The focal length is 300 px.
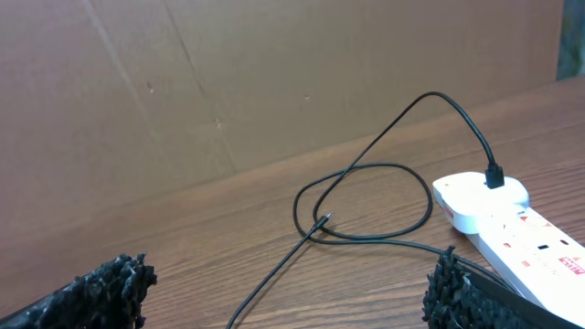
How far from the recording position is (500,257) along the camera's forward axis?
0.833ft

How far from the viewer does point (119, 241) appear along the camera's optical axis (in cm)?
54.7

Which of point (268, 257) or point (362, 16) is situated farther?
point (362, 16)

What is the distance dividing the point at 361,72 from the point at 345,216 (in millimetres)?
302

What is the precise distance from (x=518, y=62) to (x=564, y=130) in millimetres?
197

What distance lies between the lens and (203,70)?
57.5 centimetres

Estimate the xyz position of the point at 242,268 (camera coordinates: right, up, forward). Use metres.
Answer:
(-0.060, -0.135, 0.380)

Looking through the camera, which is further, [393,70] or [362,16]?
[393,70]

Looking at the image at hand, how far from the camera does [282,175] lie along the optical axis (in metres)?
0.578

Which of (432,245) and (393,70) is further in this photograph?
(393,70)

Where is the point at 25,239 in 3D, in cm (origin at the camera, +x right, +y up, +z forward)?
(-62.6, -18.2, 69.4)

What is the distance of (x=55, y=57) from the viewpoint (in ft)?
1.865

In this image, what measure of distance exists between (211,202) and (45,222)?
489mm

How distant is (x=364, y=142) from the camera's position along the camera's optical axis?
0.595 metres

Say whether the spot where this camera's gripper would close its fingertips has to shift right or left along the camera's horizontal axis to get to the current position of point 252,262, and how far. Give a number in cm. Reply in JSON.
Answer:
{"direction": "left", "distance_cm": 4.8}

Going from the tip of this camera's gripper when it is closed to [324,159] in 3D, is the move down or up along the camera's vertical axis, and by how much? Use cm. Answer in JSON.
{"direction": "up", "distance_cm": 4.2}

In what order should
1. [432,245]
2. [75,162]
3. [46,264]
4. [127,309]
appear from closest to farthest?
[127,309] → [432,245] → [46,264] → [75,162]

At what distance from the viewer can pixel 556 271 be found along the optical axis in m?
0.226

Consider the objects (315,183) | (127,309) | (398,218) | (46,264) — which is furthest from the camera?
(46,264)

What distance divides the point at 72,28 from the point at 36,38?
0.077 meters

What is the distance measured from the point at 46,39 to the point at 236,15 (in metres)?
0.367

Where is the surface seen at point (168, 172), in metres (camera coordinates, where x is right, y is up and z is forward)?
(-0.272, -0.020, 0.666)

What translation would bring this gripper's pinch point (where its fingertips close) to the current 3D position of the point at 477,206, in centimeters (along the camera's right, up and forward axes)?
(17.7, -0.6, 18.2)

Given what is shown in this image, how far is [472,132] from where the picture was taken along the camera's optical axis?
1.636ft

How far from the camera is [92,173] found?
0.670 metres

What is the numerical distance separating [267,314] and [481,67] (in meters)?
0.578

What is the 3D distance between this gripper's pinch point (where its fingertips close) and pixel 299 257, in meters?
0.284
